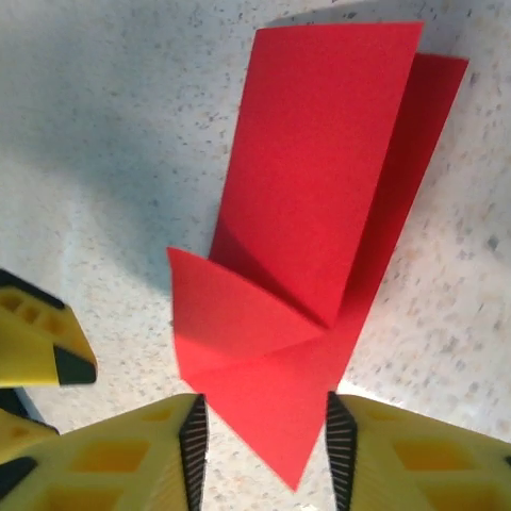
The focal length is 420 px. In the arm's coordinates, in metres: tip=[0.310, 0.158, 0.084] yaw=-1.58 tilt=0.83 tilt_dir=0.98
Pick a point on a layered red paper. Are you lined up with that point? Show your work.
Layered red paper: at (343, 112)
Where the gripper would land if lowered vertically: (411, 347)
Gap right in the picture: about -0.022 m
Gap up in the picture: about 0.087 m
Picture right, in the arm's axes = (cos(yaw), sin(yaw)) = (cos(-1.58), sin(-1.58)) = (-0.009, -1.000)
Picture up, in the arm's axes = (-sin(yaw), cos(yaw)) = (1.000, -0.009)
Move = gap right * picture right + gap up * picture up = -0.022 * (-0.009, -1.000) + 0.087 * (1.000, -0.009) = (0.087, 0.021) m
Goal = tip + move = (0.310, 0.158) + (0.087, 0.021) = (0.397, 0.179) m
Distance to move = sqrt(0.087^2 + 0.021^2) = 0.089 m
Lined up (within 0.02 m)? 0.089 >= 0.02, so no
